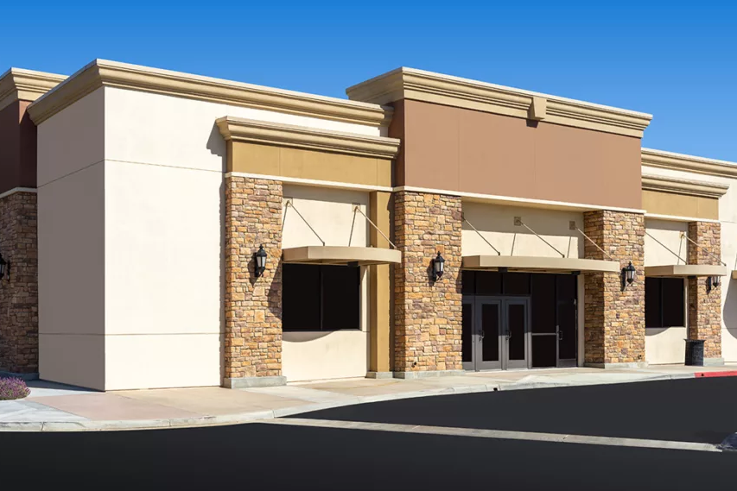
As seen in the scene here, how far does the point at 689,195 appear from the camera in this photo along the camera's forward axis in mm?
33004

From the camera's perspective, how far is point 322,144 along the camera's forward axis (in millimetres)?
24184

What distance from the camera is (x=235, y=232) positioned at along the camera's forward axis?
22782 mm

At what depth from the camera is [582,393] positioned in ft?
71.9

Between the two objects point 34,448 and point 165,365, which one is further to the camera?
point 165,365

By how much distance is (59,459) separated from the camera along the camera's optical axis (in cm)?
1200

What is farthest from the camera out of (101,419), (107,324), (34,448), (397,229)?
(397,229)

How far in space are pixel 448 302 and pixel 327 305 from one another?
3.43m

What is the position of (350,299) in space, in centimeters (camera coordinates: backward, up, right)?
(-2531, -143, -48)

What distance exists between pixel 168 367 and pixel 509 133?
38.9ft

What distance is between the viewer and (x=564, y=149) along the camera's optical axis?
29.0 metres

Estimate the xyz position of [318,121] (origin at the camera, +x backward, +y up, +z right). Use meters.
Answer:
(-24.83, 3.21, -1.29)

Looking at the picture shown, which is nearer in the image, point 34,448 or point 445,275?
point 34,448

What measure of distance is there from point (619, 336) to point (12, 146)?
18580 mm

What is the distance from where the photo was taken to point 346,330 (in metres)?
25.2

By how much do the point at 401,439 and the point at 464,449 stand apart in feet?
4.14

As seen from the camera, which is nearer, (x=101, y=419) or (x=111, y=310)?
(x=101, y=419)

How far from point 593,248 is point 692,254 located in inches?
214

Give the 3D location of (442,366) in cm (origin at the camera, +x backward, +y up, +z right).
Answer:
(-2572, -322, 198)

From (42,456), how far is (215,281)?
35.4 feet

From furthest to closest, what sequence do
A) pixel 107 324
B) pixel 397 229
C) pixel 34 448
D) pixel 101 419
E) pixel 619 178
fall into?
pixel 619 178
pixel 397 229
pixel 107 324
pixel 101 419
pixel 34 448

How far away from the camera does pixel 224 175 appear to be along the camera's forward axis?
23119mm

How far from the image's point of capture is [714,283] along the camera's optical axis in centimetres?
3299
